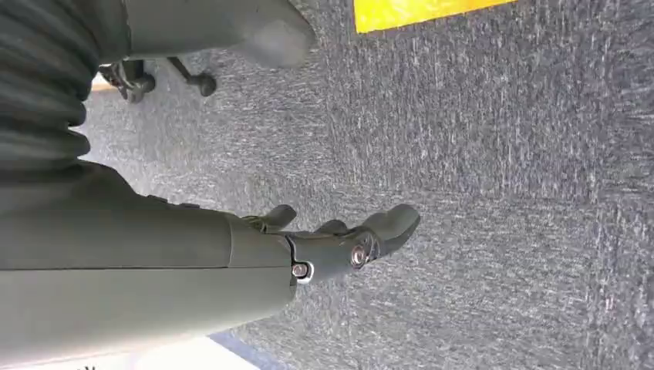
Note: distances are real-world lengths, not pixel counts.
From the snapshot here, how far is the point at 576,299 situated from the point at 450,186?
0.911 feet

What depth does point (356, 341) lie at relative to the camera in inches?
36.83

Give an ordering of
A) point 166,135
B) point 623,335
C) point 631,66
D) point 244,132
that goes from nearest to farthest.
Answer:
point 631,66 → point 623,335 → point 244,132 → point 166,135

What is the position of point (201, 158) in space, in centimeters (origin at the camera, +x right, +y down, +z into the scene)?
(-43.1, -9.9, 114.1)

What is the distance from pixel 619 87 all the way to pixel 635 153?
94 mm

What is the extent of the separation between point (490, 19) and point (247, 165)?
0.720m

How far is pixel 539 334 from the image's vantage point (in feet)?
2.022

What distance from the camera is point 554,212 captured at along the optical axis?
21.21 inches

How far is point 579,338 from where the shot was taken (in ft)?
1.889

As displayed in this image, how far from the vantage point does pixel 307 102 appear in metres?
0.785

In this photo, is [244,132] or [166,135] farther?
[166,135]

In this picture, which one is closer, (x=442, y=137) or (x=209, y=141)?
(x=442, y=137)

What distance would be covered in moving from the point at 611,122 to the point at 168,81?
3.874 ft

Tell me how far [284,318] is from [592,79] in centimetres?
102.5

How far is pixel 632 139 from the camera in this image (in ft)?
1.491

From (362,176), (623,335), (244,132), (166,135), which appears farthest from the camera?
(166,135)

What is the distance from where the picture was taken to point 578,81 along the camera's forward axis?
18.52 inches

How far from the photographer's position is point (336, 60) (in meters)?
0.701

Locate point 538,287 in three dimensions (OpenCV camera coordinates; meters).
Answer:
(0.377, 0.178, 0.591)

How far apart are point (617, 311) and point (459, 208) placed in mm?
285

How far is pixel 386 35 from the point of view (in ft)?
2.032

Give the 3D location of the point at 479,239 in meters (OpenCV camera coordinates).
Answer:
(0.287, 0.098, 0.629)

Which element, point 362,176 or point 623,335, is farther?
point 362,176
